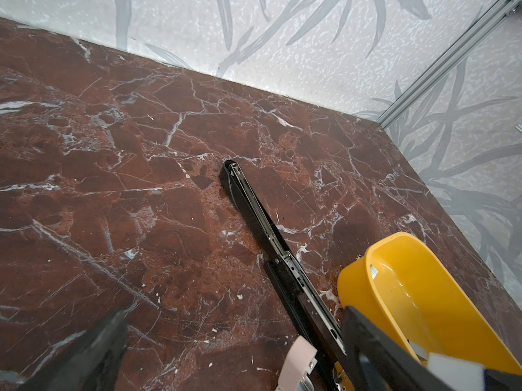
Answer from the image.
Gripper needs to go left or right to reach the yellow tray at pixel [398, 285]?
Should be right.
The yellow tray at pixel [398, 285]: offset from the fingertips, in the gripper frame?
It's 26.3cm right, 18.7cm down and 18.4cm forward in the gripper's frame.
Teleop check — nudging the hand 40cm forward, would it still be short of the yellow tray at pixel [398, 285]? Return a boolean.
False
